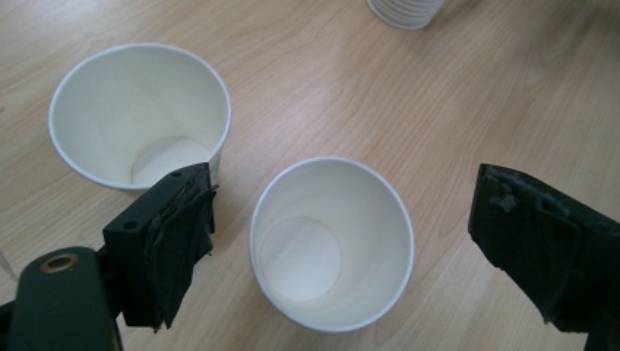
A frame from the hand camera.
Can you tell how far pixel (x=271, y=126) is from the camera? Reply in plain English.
The image puts pixel (x=271, y=126) at a depth of 23.6 cm.
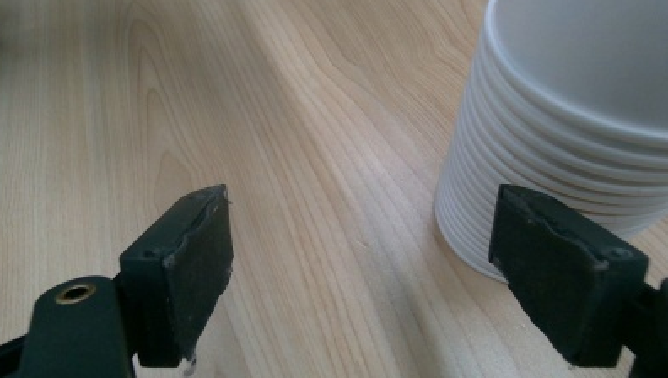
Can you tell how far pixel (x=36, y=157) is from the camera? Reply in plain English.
The image puts pixel (x=36, y=157) at a depth of 22.6 cm.
